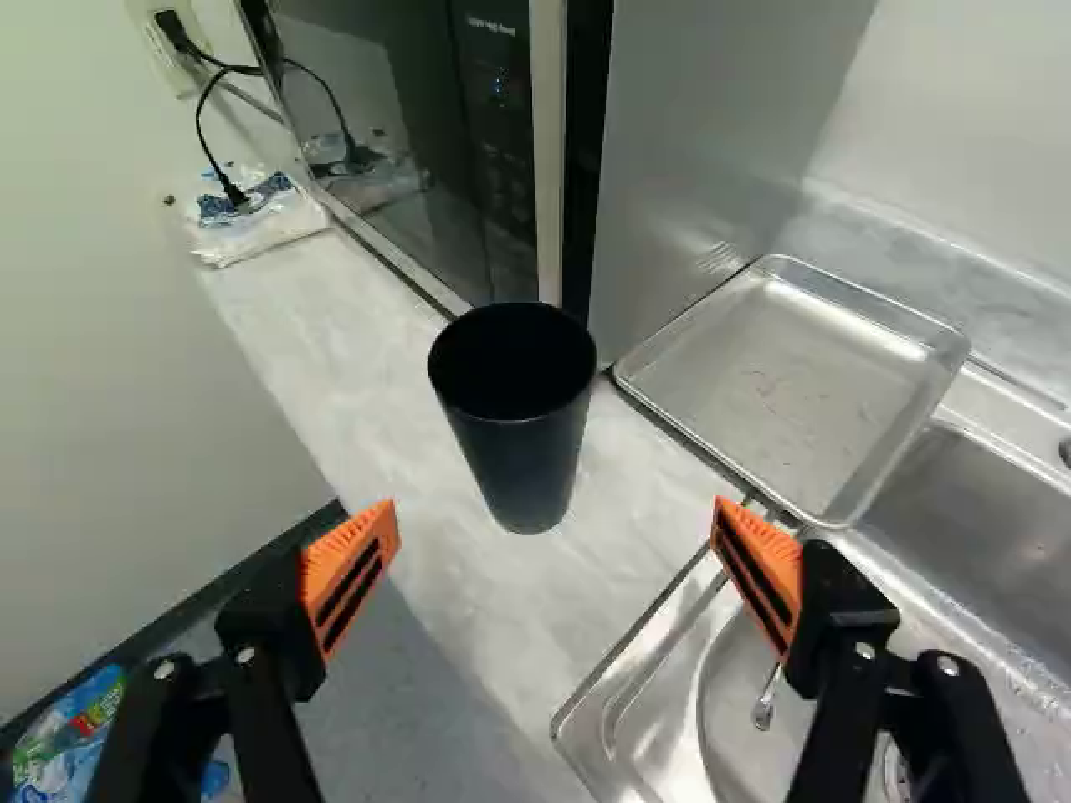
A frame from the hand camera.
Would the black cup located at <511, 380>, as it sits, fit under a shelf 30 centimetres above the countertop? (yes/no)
Yes
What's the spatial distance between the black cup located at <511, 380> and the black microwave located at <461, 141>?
15.7 centimetres
